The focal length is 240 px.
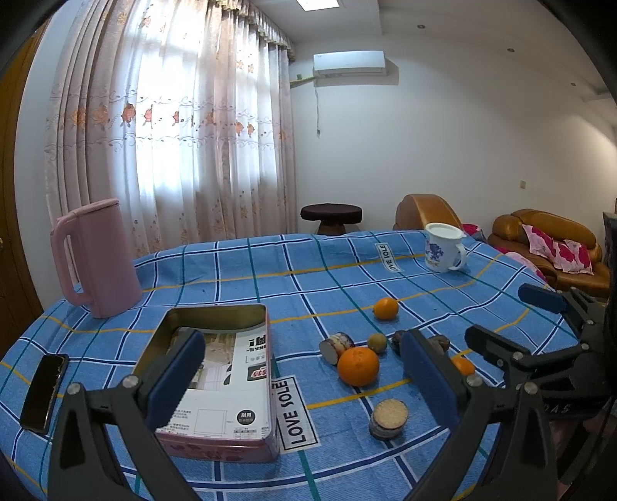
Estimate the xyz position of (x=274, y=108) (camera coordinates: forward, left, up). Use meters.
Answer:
(1.965, 0.270, 1.537)

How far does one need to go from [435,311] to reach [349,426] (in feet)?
0.827

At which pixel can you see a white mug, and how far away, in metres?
[444, 249], 0.464 metres

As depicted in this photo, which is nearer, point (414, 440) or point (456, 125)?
point (414, 440)

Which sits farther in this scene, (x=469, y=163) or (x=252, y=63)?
(x=469, y=163)

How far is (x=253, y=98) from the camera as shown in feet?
5.411

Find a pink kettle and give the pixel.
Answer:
(96, 262)

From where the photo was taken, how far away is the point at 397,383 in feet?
0.748

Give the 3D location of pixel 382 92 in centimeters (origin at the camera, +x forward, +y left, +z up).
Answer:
(197.6, -88.6, 187.9)

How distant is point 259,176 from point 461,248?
1921 mm

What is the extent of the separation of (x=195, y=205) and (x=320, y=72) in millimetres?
2084

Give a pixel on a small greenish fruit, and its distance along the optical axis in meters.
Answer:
(377, 342), 0.275 meters

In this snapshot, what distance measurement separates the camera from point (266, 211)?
220.7 cm

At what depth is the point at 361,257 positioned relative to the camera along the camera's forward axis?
0.533 m

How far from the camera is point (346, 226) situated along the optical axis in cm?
245.6

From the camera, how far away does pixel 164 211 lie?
113.9 cm

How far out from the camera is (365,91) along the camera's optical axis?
6.671 feet

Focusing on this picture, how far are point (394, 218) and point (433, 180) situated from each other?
64.3 centimetres

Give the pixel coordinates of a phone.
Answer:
(43, 391)

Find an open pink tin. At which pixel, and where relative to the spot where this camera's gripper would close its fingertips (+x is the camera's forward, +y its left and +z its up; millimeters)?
(220,385), offset (101, 93, -105)

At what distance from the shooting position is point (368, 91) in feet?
6.628

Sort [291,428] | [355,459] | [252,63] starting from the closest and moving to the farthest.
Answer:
[355,459]
[291,428]
[252,63]
